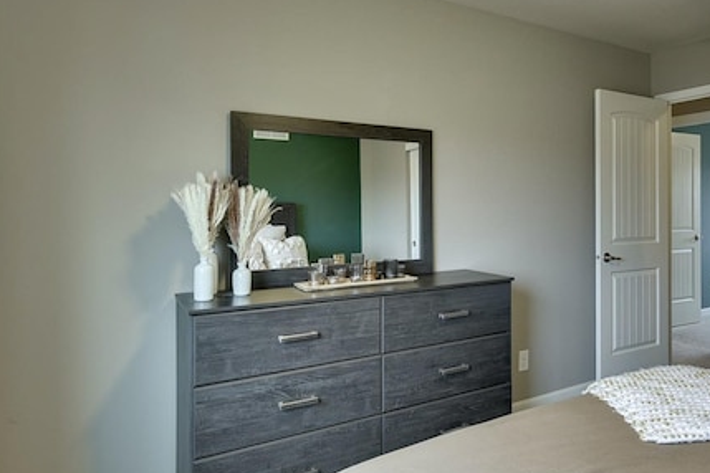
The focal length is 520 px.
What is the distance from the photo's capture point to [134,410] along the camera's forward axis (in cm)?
224

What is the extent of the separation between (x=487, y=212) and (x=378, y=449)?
1501 mm

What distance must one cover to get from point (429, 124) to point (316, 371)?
4.88 feet

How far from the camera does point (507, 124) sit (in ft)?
10.1

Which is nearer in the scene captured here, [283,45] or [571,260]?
[283,45]

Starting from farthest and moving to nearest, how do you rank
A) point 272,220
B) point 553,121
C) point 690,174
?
point 690,174 > point 553,121 > point 272,220

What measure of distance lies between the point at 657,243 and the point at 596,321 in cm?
79

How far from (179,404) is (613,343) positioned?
2.68m

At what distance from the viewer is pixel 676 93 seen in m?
3.52

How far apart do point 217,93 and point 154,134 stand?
1.05 ft

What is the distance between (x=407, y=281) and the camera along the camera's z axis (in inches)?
99.1

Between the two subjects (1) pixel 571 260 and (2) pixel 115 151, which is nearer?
(2) pixel 115 151

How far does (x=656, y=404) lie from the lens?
1.30 m

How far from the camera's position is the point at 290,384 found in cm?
203

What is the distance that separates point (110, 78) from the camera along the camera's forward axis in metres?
2.17

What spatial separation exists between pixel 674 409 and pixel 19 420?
220 cm

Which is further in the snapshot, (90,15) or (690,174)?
(690,174)

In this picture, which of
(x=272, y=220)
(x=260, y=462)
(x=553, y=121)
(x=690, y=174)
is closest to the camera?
(x=260, y=462)

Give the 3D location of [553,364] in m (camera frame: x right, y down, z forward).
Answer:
(1.30, 0.83, 3.27)

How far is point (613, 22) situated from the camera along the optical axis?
3.08 meters

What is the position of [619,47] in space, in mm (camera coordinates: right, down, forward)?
(1912, -1367, 3526)

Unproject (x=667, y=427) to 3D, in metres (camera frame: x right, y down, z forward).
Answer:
(0.76, 0.47, 1.19)

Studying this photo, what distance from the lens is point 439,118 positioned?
2.87 meters
